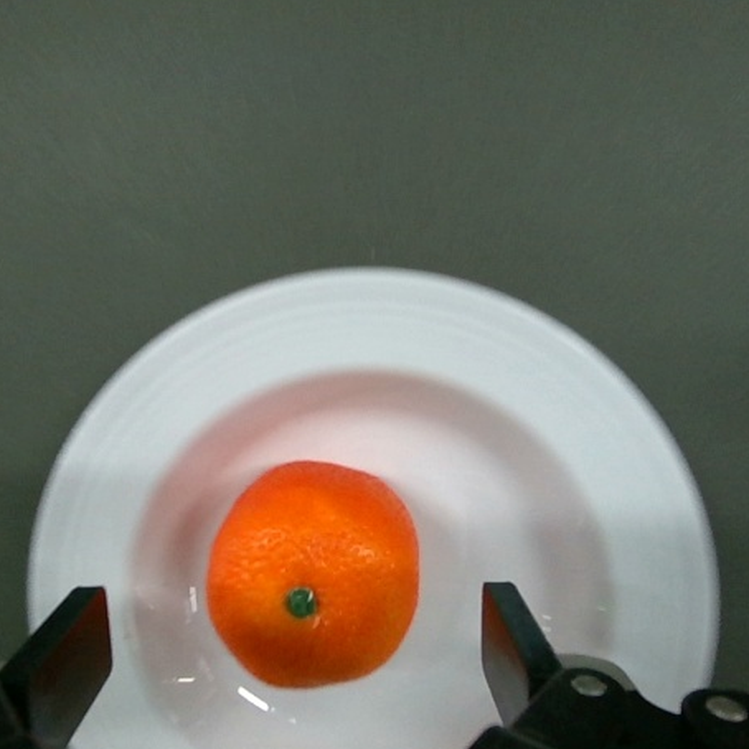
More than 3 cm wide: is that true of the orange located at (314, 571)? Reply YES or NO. YES
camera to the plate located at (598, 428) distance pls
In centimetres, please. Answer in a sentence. Along the camera's viewing axis, the plate located at (598, 428) is 20 cm out.
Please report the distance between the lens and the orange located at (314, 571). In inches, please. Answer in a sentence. The distance from the camera to the orange located at (314, 571) is 7 in.
